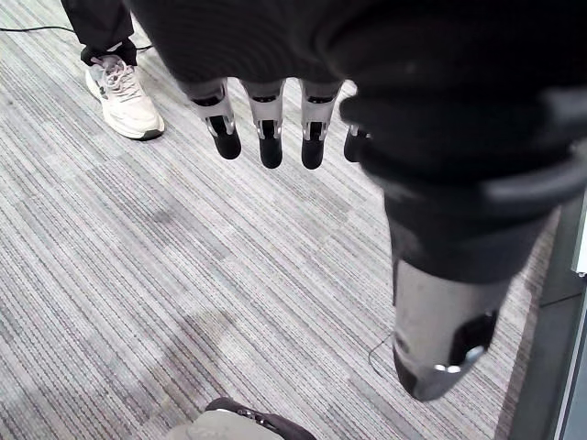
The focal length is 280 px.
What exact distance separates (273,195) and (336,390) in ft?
1.406

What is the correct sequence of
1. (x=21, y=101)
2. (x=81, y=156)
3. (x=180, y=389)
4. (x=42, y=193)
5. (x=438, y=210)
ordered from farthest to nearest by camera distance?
(x=21, y=101), (x=81, y=156), (x=42, y=193), (x=180, y=389), (x=438, y=210)

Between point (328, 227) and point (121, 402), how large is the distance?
0.491 m

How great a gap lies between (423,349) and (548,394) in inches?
22.94

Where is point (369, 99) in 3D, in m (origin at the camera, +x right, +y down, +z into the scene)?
(0.015, -0.028, 0.062)

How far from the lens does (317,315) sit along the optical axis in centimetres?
54.0

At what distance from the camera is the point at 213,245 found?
0.568 meters

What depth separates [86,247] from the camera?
20.00 inches

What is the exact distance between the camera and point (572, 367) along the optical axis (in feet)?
1.500

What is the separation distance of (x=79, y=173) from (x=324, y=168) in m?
0.567

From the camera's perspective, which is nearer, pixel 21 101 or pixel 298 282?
pixel 298 282

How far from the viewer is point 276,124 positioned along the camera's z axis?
16.4 cm

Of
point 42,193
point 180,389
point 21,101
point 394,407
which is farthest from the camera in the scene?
point 21,101

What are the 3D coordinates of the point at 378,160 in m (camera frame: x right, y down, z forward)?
(0.019, -0.016, 0.068)

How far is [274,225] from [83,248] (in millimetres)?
360

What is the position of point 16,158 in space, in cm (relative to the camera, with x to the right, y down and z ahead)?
(-59.8, -14.5, 57.5)

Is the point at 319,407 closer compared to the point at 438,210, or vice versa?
the point at 438,210

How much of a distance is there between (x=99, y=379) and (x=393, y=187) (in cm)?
52.8

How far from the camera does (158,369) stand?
435mm

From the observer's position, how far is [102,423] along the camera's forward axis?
0.387 metres

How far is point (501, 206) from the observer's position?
5.8 cm

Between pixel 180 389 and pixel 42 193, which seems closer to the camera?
pixel 180 389

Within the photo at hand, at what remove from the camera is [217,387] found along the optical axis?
0.440m
